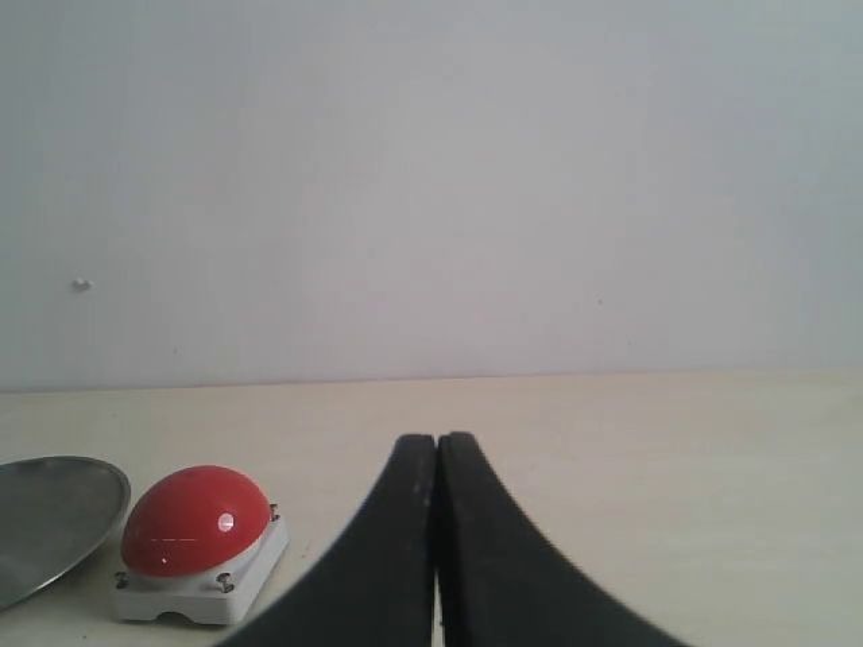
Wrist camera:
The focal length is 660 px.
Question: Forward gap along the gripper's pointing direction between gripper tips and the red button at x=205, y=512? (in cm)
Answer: Around 23.5 centimeters

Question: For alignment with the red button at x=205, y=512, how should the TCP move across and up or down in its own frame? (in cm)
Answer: Left by 13.4 centimeters / down by 19.0 centimeters

